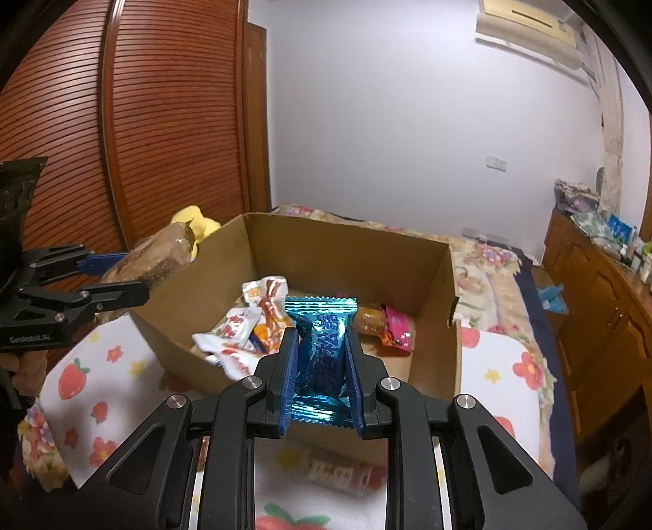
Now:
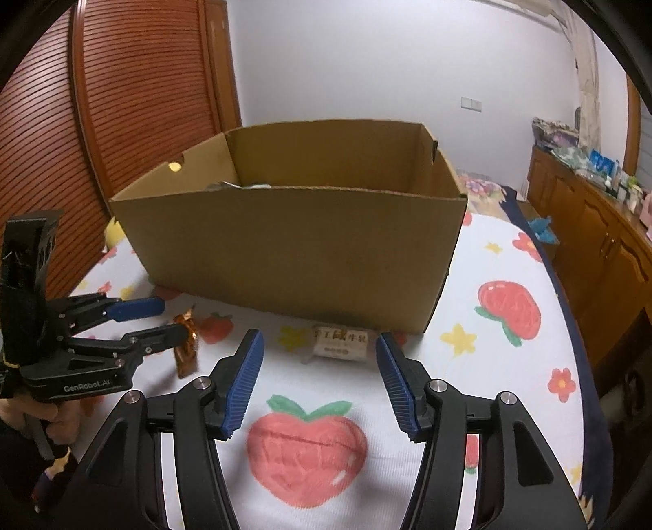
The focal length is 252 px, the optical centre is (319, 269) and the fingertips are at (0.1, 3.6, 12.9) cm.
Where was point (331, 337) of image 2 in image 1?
[322, 471]
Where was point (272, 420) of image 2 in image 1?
[267, 520]
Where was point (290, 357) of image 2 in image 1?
[286, 475]
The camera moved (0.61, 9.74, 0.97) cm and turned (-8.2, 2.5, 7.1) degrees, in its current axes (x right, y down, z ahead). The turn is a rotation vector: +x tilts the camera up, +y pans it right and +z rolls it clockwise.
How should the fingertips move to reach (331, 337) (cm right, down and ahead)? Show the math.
In image 1: (322, 471)
Lens distortion: too large to triangulate
Depth by eye ≈ 18.0 cm
Right of the camera = (x - centre x) · depth / focal length = (331 - 319) · 18.0 / 252 = 0.9 cm
Down from the camera = (y - centre y) · depth / focal length = (337 - 269) · 18.0 / 252 = 4.9 cm
Offset = (right, down, depth) - fingertips = (0.9, 4.9, 18.0) - (0.1, 3.6, 12.9) = (0.8, 1.3, 5.1) cm
If I closed now, would that point be between the fingertips? no
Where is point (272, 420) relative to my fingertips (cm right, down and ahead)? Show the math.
In image 1: (267, 520)
Lens distortion: too large to triangulate
Depth by eye ≈ 14.9 cm
Right of the camera ≈ -3.2 cm
Down from the camera ≈ 10.4 cm
Offset = (right, down, depth) - fingertips = (-3.2, 10.4, 14.9) - (0.1, 3.6, 12.9) = (-3.3, 6.8, 2.0) cm
If I closed now, would that point be between the fingertips? no
